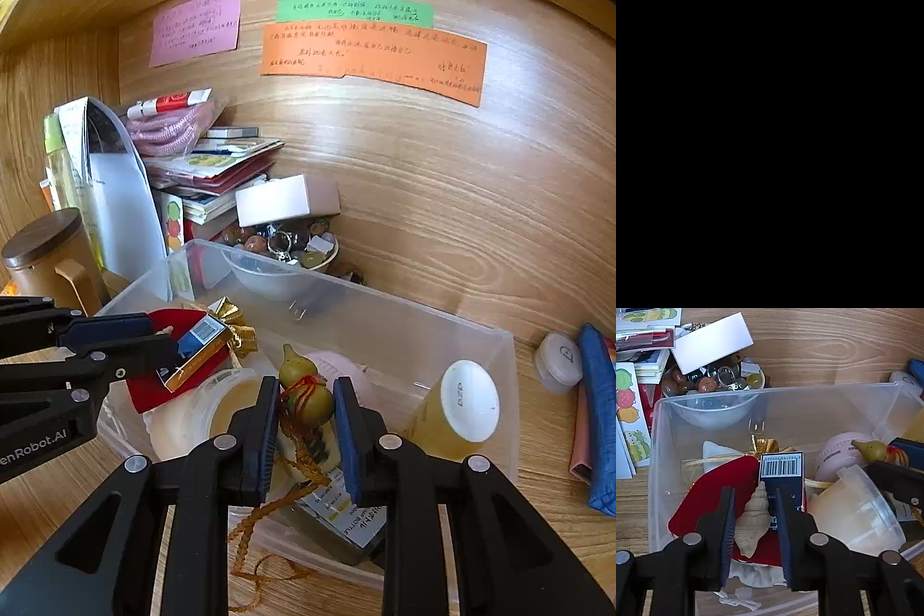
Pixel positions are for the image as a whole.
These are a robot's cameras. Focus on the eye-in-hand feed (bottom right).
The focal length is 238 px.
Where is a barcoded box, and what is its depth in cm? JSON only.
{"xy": [781, 464], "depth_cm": 14.3}
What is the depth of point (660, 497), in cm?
12.2
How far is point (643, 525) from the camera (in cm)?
17.4
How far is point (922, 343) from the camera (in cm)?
33.1
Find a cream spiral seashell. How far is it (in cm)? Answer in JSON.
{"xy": [753, 521], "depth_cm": 11.9}
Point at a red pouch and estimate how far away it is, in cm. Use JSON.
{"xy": [711, 494], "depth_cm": 13.6}
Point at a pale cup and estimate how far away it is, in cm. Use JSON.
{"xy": [858, 512], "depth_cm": 11.4}
